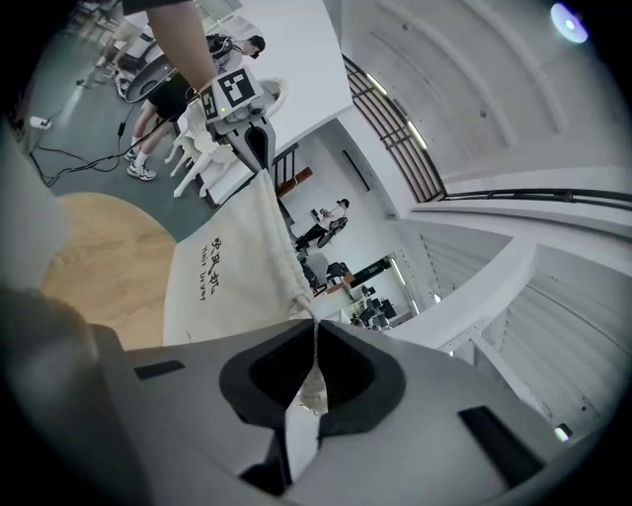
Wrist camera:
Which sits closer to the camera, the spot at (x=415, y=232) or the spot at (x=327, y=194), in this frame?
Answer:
the spot at (x=415, y=232)
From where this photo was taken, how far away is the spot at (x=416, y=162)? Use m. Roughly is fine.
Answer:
roughly 2.6m
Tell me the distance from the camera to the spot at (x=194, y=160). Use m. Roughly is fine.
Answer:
roughly 1.4m
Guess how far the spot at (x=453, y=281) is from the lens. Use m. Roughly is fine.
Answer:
roughly 2.3m
